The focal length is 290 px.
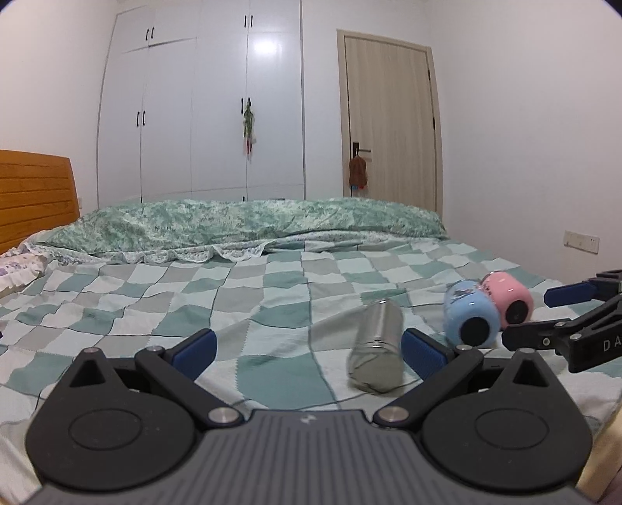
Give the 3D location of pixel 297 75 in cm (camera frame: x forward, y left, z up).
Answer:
(196.9, 10.0, 145.2)

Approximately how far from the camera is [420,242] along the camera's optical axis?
1.018m

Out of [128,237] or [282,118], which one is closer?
[128,237]

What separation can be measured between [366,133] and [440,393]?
2388 millimetres

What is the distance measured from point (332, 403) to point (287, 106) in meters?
2.198

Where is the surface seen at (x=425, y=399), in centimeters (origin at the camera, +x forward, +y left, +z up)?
(6.7, -3.1, -3.7)

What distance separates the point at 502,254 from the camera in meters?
1.765

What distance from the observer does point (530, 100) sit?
1237 millimetres

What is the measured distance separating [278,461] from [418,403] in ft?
0.128

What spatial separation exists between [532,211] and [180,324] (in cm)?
196.4

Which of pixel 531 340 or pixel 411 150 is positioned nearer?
pixel 531 340

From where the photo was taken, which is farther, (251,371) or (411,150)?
(411,150)

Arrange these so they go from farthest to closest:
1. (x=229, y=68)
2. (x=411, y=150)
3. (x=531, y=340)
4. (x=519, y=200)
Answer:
(x=411, y=150) → (x=229, y=68) → (x=519, y=200) → (x=531, y=340)

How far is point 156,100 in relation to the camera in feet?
5.979

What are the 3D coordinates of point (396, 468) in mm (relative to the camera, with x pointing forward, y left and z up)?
(44, -17, -41)

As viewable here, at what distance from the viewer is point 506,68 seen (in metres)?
1.334

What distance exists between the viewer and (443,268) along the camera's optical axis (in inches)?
28.71

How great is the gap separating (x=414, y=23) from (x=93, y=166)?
3178 mm

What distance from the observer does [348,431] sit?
0.056 m

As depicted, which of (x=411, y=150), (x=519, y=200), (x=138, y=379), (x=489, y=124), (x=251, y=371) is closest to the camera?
(x=138, y=379)

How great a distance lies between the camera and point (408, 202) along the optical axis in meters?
2.352

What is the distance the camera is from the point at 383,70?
2061 millimetres

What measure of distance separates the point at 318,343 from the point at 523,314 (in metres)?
0.335
